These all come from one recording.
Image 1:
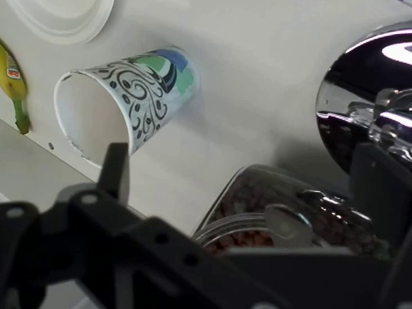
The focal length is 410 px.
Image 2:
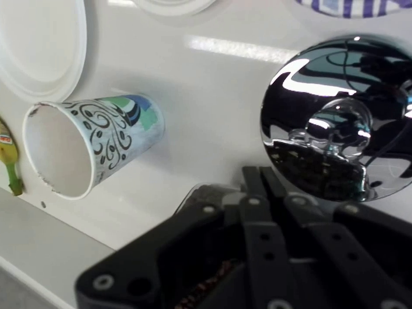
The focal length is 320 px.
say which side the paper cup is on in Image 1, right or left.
Left
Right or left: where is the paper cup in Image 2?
Left
